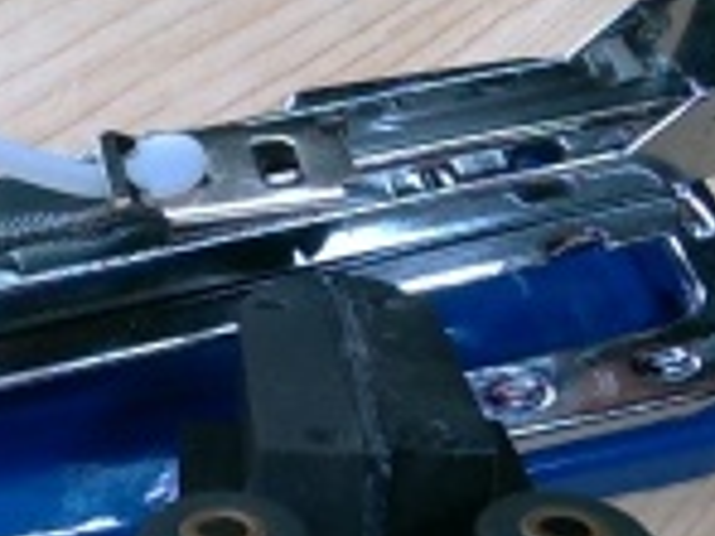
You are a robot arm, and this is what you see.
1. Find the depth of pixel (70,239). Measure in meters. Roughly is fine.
0.10 metres
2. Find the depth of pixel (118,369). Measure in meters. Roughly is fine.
0.10 metres
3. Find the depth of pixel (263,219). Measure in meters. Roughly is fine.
0.10 metres
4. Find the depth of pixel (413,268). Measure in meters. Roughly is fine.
0.11 metres
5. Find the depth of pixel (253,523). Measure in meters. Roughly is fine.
0.07 metres
